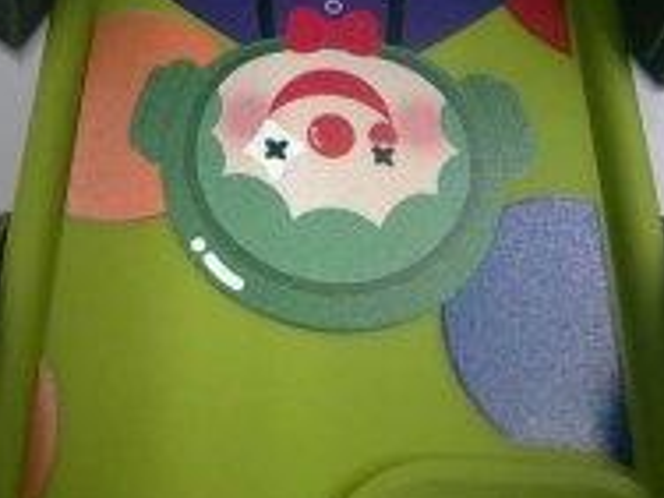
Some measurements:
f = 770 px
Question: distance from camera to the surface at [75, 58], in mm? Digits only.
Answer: 81

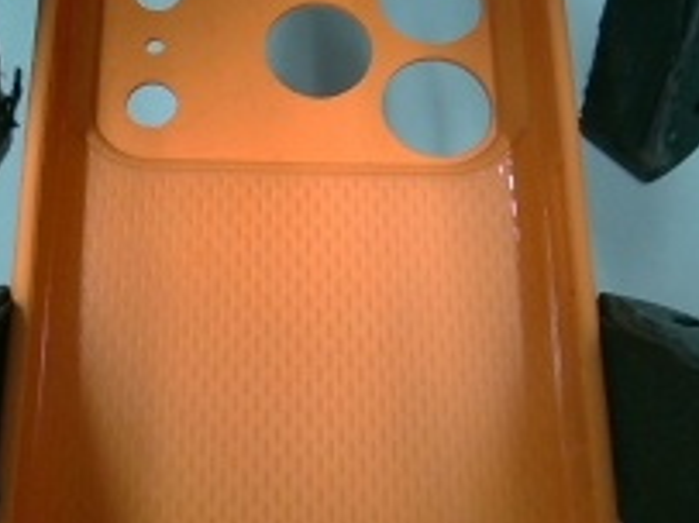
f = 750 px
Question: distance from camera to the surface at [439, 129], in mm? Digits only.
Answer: 201

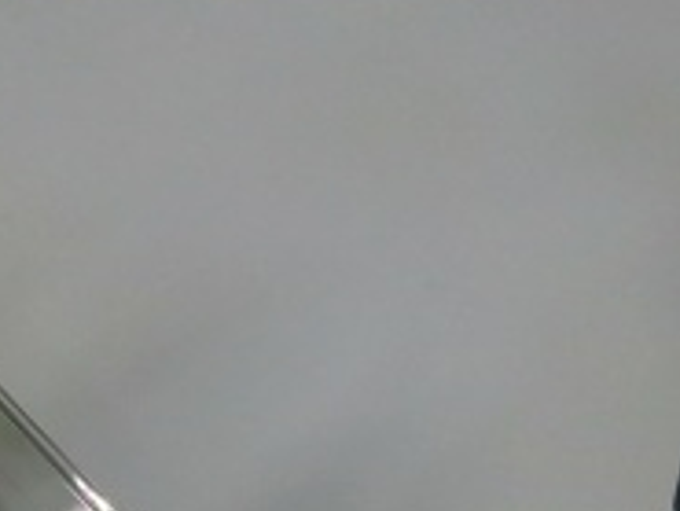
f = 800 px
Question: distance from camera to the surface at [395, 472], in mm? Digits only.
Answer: 240

